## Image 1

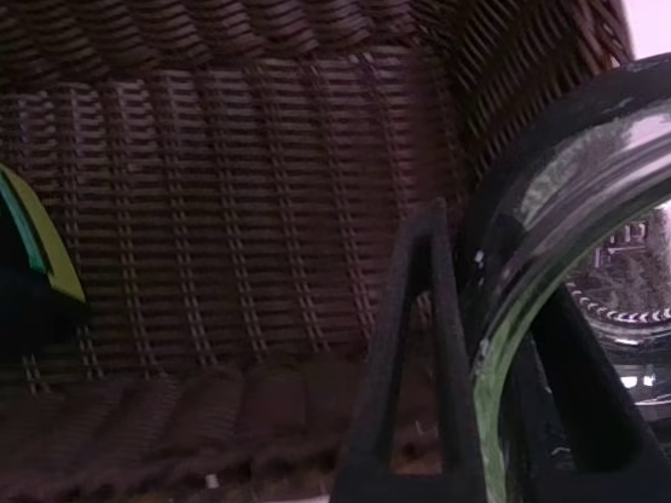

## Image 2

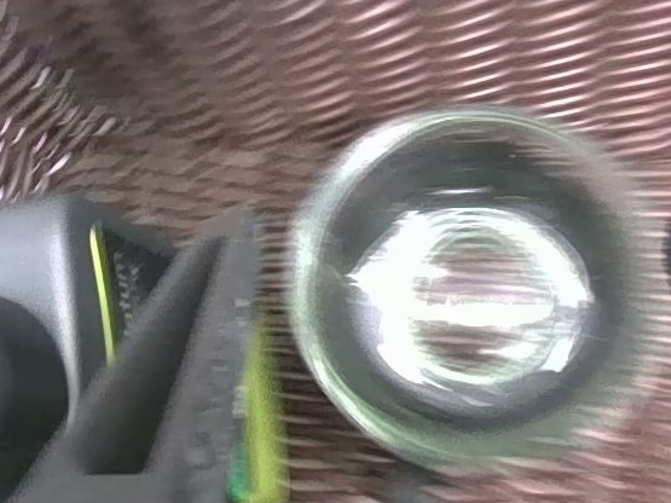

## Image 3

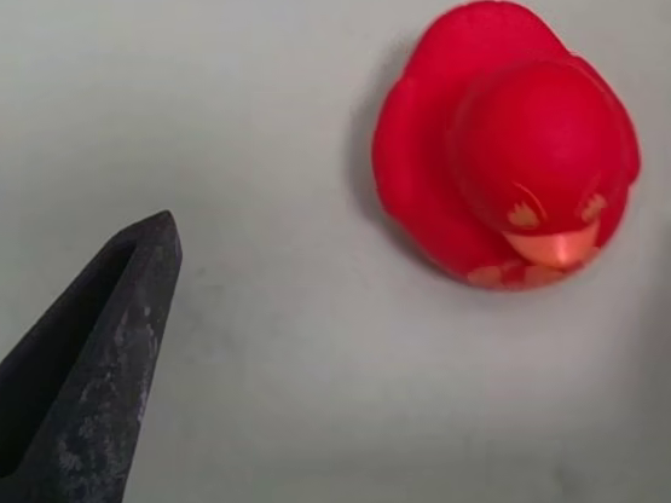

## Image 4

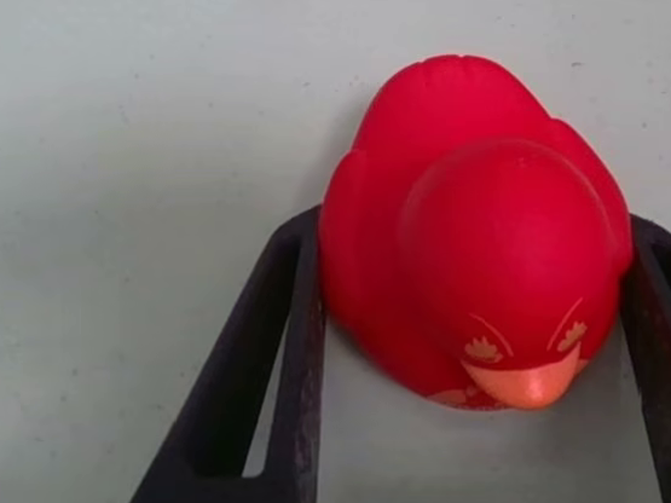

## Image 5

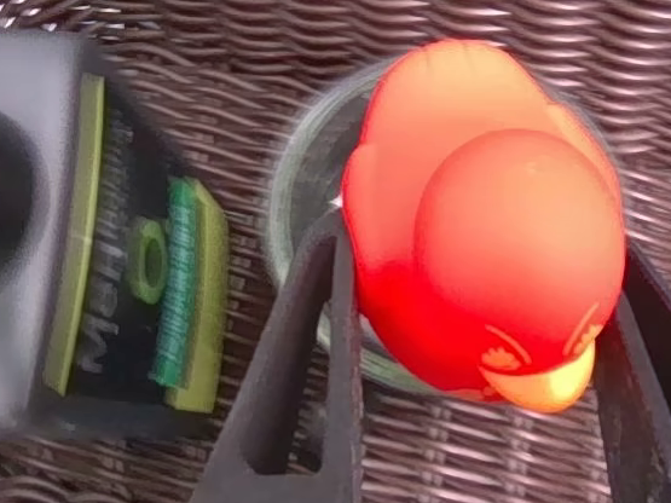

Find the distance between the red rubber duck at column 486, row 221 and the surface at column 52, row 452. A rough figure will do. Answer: 17 cm
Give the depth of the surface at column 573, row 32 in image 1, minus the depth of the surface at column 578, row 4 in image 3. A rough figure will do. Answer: 6 cm
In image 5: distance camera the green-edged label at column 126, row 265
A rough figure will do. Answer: 14 cm
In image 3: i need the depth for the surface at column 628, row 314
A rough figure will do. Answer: 14 cm
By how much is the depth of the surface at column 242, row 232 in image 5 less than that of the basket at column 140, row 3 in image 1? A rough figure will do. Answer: 6 cm
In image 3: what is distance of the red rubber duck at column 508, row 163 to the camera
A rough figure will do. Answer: 11 cm
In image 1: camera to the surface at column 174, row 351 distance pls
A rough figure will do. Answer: 31 cm
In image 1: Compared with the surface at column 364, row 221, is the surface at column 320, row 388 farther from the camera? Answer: No
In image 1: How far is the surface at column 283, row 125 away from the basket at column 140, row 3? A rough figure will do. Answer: 7 cm
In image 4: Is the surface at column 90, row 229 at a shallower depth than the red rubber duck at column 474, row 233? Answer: No
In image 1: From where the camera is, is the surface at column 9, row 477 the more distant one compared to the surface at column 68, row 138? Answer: No
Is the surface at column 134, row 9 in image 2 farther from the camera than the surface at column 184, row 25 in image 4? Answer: Yes
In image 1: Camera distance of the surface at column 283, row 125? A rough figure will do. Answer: 33 cm
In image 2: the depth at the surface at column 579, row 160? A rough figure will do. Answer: 22 cm
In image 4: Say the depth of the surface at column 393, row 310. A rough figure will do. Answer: 11 cm
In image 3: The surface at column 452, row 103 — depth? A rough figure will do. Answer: 13 cm
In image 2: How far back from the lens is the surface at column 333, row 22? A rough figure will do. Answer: 19 cm
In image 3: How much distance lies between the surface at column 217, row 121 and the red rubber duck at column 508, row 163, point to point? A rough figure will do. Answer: 7 cm
